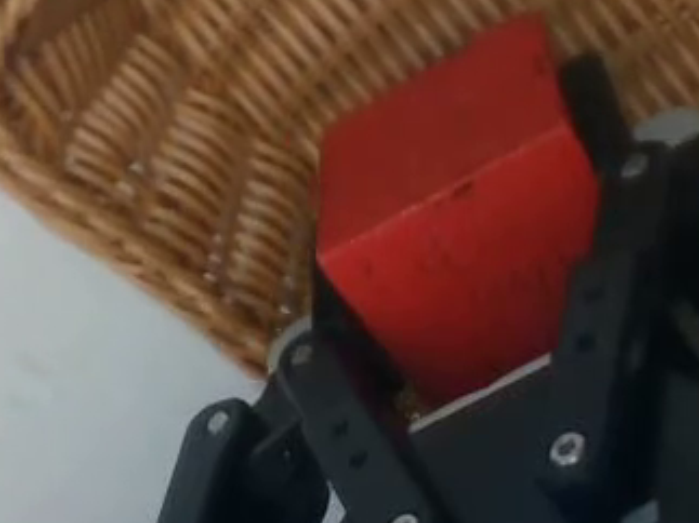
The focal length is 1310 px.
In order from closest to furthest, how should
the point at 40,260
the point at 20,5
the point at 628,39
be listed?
the point at 20,5
the point at 628,39
the point at 40,260

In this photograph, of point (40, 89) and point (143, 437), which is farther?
point (143, 437)

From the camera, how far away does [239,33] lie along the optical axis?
0.335 metres

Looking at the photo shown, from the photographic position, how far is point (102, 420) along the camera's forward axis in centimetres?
42.9

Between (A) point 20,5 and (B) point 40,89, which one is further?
(B) point 40,89

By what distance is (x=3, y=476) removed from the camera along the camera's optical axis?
443 mm

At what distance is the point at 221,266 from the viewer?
326 millimetres

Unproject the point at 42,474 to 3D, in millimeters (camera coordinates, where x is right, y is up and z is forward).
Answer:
(-105, -72, 442)

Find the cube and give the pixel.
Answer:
[459, 228]

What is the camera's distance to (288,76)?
0.341 m

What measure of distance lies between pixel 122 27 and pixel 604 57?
0.119 m

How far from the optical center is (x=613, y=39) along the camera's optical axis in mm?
334

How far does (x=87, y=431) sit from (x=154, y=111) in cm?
14.2

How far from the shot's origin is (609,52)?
0.335m

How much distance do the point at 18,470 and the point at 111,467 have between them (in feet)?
0.105

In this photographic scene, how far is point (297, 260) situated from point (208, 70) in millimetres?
53

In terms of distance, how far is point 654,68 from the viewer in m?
0.338

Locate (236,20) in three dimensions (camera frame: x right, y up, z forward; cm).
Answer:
(-2.8, 6.0, 33.3)
